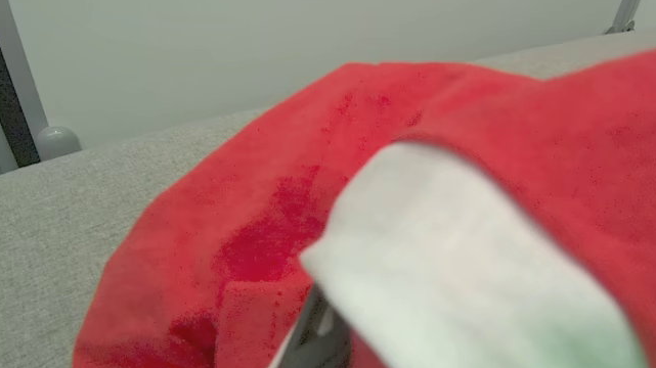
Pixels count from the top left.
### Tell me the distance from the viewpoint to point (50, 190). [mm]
264 millimetres

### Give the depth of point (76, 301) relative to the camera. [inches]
7.7 inches

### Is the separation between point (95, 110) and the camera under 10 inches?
No

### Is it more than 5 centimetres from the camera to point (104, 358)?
Yes

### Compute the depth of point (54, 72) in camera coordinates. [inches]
19.6 inches

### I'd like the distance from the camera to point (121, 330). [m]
0.122 metres

